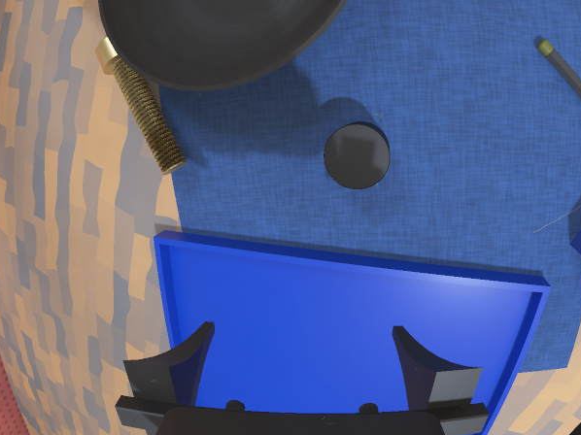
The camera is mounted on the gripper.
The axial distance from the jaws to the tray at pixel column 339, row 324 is 4.2 in.
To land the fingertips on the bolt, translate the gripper 4.2 in to the left, 3.6 in up and 4.3 in forward.
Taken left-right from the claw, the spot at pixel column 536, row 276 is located 6.3 in to the right.
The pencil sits 8.2 in from the gripper's fingertips.
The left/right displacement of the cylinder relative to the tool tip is 1.1 in to the right.
